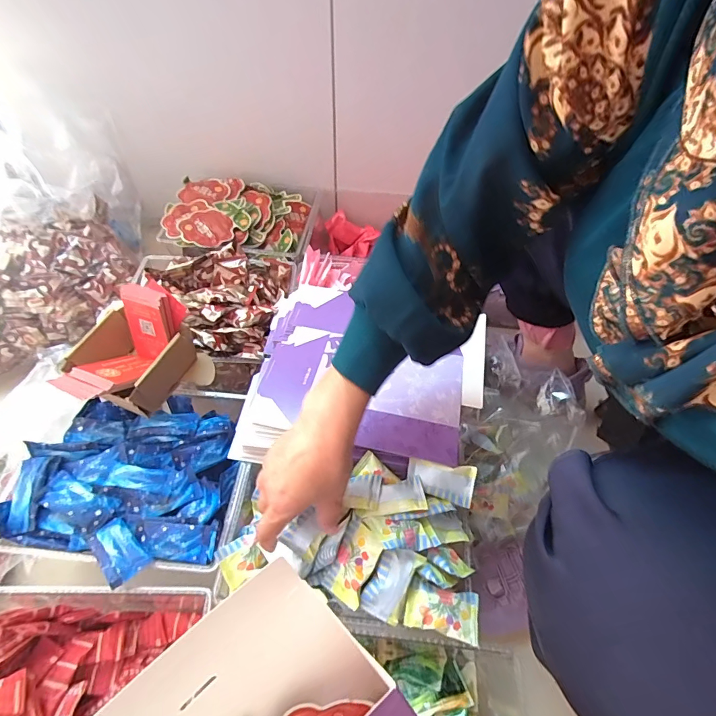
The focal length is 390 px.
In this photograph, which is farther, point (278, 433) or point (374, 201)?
point (374, 201)

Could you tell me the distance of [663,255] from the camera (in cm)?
16.9

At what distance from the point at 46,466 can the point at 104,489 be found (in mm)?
74

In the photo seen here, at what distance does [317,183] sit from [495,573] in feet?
4.478

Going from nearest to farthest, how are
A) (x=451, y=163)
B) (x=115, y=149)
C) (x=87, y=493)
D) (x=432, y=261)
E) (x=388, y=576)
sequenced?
(x=451, y=163) → (x=432, y=261) → (x=388, y=576) → (x=87, y=493) → (x=115, y=149)

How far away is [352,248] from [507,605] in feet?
2.103

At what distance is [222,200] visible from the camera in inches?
28.08

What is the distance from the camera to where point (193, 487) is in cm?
44.9

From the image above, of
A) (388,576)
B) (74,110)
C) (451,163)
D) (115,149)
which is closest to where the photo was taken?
(451,163)

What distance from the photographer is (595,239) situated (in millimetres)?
239

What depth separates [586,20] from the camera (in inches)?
6.99

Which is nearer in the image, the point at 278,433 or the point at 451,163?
the point at 451,163

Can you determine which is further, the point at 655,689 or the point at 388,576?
the point at 388,576

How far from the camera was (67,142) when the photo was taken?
2.368 feet

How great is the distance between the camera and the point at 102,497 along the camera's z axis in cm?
41.7

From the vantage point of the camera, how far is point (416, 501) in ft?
1.270

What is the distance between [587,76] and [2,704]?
635mm

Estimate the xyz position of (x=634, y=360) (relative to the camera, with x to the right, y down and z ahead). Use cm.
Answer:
(13.8, 0.1, 19.5)

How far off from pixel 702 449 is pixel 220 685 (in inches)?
10.97

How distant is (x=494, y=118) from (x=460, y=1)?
2.079 ft

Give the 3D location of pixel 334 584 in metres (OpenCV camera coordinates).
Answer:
(-0.023, 0.218, 0.375)

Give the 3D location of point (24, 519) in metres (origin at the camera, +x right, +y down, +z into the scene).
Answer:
(-0.343, 0.166, 0.401)

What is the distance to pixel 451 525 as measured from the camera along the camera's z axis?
411mm
